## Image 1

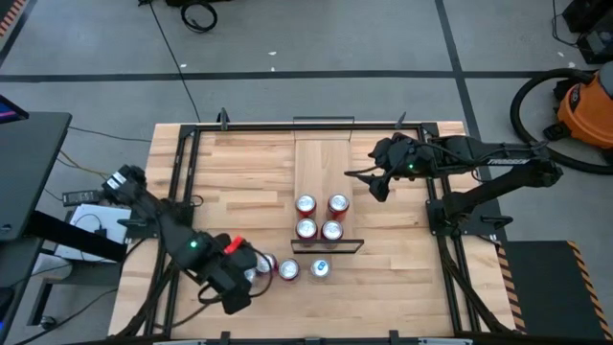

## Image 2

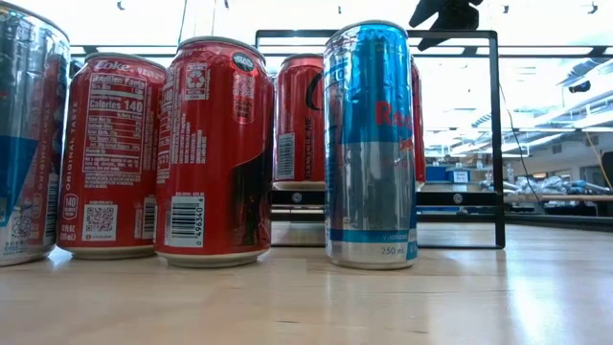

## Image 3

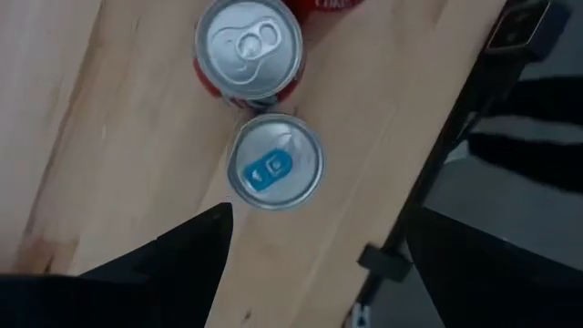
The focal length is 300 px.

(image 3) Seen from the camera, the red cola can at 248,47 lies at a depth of one hundred fifty-two millimetres.
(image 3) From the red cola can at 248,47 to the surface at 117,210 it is two hundred seventeen millimetres.
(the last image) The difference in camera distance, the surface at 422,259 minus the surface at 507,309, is thirty-one millimetres.
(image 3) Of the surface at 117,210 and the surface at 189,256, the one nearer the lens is the surface at 189,256.
